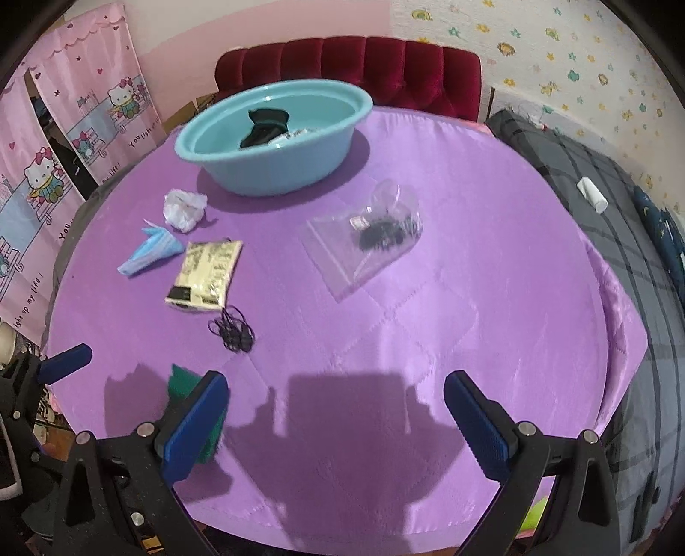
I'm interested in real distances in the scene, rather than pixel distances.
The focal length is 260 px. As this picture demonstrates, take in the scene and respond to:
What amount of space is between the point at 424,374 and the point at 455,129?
445mm

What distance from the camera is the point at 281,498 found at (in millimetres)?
158

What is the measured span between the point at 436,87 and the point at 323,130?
1.040 m

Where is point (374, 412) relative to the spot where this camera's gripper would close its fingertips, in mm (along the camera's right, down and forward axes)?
(27, 53, 58)

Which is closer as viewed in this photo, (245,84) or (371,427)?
(371,427)

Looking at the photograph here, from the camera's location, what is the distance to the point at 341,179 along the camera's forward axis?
0.322 metres

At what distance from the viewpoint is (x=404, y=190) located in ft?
0.987

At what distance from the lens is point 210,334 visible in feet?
0.756

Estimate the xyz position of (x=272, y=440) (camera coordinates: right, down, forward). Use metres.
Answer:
(-0.052, 0.114, 0.183)

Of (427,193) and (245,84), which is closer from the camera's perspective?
(427,193)

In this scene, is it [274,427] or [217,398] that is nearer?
[217,398]

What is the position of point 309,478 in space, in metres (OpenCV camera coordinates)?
(-0.022, 0.139, 0.166)

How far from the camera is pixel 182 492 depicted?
0.508 feet

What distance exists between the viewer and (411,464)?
165 mm

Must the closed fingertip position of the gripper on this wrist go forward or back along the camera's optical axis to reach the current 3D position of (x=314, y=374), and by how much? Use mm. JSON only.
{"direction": "forward", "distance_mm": 77}

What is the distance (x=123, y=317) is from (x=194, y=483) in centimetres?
21.3

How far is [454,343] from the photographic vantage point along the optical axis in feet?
0.674

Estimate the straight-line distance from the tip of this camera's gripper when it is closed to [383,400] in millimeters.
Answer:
83

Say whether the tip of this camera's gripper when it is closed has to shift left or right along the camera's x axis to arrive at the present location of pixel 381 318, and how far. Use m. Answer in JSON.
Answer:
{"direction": "right", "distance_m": 0.036}

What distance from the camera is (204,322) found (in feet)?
0.776

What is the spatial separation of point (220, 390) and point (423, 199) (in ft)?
0.958

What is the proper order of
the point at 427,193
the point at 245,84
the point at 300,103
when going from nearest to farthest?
the point at 427,193, the point at 300,103, the point at 245,84

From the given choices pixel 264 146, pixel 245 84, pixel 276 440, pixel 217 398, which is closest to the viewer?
pixel 217 398

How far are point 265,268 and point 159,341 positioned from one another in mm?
141

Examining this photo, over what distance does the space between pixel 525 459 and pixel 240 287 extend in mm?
259

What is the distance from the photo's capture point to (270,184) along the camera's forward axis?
28.0cm

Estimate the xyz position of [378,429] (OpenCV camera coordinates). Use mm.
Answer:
(31, 101, 181)
